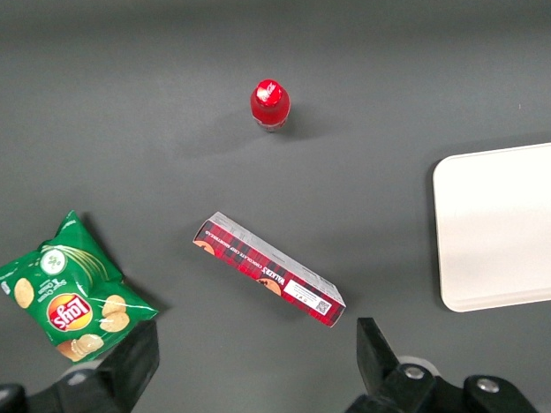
(1) What depth does the camera see the point at 19,173 at?
Solution: approximately 0.552 metres
(2) Along the viewing direction, how far away is the point at 130,68?
Solution: approximately 0.533 metres
(3) How much distance lies between the point at 260,77 and the point at 455,332, point to point?
Solution: approximately 0.539 metres
(4) Has the point at 421,256 got more than 0.95 metres of space between it and the camera?
Solution: no
